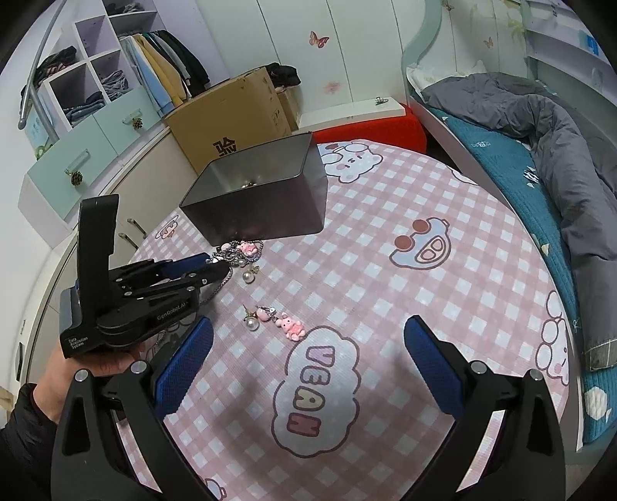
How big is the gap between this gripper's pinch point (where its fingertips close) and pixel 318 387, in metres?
0.06

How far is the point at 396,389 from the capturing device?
0.13 m

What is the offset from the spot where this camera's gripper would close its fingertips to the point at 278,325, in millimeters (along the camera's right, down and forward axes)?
(-24, 22, 51)

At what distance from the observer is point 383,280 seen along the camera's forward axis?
181 mm

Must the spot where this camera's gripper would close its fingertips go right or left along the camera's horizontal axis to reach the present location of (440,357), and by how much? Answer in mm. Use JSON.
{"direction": "right", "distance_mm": 49}

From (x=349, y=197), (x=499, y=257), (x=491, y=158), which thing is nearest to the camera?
(x=499, y=257)

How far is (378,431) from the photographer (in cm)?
11.3

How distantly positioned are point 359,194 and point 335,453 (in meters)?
0.24

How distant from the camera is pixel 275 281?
21.3 cm

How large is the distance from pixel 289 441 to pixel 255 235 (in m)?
0.20

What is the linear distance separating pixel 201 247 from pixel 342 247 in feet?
0.58

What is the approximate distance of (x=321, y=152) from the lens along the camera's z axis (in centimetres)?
32.9

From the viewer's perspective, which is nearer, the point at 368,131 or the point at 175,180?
the point at 175,180

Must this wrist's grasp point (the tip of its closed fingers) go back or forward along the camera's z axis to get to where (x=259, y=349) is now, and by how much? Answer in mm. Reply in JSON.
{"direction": "forward", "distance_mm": 46}

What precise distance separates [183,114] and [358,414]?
1.10 metres

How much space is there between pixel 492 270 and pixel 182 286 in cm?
25.4

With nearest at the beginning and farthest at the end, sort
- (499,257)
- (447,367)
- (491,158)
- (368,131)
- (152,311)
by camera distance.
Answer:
(447,367) → (152,311) → (499,257) → (491,158) → (368,131)

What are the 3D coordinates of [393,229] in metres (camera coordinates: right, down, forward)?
(0.079, -0.020, 0.209)

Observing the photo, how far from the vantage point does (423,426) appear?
0.11 m

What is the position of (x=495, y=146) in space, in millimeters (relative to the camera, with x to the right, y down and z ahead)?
(742, -414, 651)

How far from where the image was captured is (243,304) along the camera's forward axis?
0.21 meters

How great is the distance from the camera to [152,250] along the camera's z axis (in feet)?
1.05

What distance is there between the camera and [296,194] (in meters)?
0.20

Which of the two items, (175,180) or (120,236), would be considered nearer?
(120,236)

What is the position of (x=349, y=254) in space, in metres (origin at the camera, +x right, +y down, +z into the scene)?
(0.037, 0.003, 0.207)

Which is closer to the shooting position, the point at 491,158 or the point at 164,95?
the point at 491,158

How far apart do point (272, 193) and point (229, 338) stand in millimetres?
131
